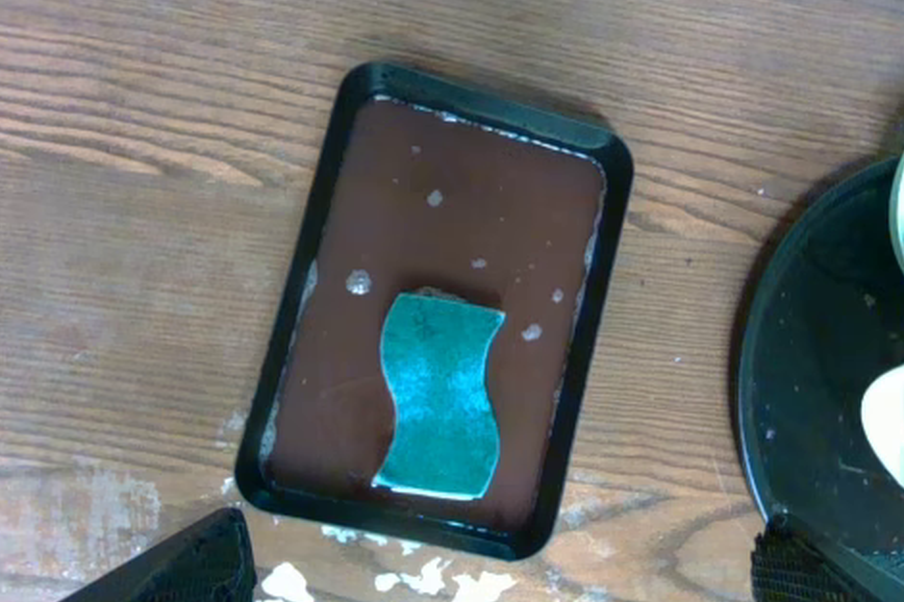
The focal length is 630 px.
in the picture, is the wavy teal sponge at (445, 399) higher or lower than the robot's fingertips Higher
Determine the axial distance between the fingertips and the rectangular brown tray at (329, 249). ~0.303 m
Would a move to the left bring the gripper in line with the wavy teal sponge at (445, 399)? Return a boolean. True
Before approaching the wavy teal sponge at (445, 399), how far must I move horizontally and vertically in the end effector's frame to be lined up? Left by 0.036 m, then down by 0.136 m
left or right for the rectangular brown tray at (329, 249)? Left
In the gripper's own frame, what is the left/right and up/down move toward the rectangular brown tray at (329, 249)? Left by 0.110 m, then down by 0.058 m
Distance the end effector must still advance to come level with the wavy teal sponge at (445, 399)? ~0.251 m
